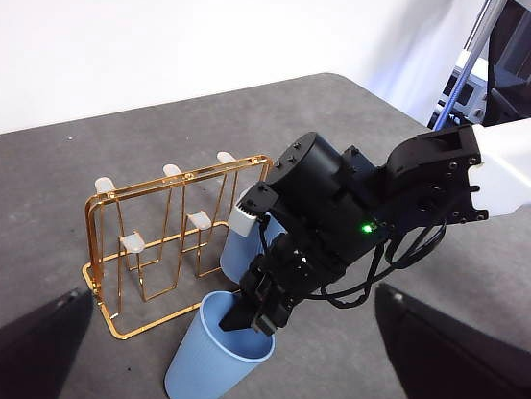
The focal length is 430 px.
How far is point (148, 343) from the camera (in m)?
0.52
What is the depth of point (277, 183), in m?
0.36
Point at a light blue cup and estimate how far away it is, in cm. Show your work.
Location: (214, 358)
Edge pixels: (187, 330), (236, 383)
Size in pixels = √((236 - 187)² + (383 - 330)²) = 72 px
True size ≈ 6.7 cm
Distance from the camera = focal length · true size / size in pixels = 430 · 6.7 / 72 = 40.0 cm
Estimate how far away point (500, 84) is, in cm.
141.3
